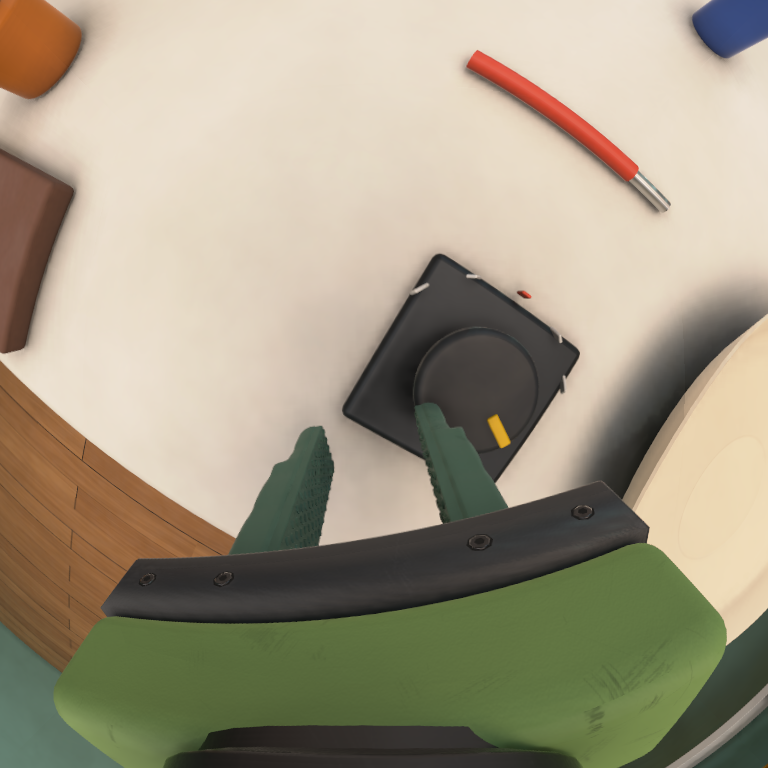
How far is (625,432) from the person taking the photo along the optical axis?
0.734ft

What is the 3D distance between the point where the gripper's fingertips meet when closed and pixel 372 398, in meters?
0.029

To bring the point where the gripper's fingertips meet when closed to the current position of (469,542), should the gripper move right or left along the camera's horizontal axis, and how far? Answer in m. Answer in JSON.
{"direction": "right", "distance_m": 0.021}

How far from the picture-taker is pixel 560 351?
201mm

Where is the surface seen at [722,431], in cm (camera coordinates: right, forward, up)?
(26.3, 21.4, -3.7)

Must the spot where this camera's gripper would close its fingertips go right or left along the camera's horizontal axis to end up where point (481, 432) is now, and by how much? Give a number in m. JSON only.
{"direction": "right", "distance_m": 0.053}

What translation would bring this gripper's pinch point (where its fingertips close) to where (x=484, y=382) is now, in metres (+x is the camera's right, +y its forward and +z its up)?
(0.053, -0.006, 0.027)

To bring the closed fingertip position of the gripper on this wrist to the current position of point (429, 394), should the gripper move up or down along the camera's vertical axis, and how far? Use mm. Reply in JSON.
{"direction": "up", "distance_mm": 21}

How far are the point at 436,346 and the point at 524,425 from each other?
2.38 inches

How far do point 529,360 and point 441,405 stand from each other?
1.90 inches

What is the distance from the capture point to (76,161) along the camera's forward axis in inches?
6.89

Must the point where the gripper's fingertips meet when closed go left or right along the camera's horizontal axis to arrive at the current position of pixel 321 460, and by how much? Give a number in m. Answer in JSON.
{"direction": "left", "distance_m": 0.022}

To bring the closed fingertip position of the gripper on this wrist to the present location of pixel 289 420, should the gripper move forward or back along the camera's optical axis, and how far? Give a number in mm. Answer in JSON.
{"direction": "forward", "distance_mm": 35}

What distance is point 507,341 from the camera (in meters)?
0.173

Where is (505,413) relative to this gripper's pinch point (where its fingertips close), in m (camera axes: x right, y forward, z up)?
(0.065, -0.003, 0.012)

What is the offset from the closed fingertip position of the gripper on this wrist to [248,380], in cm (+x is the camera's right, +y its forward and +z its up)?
(-7.3, 2.9, 2.8)

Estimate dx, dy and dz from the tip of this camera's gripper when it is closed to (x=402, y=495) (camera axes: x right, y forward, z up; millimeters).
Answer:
(17, 47, -43)

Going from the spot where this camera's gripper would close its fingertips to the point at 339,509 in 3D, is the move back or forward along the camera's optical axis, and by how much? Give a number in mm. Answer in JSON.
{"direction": "forward", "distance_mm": 48}

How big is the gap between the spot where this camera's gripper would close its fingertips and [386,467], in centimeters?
4.9

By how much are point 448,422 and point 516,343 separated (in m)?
0.050
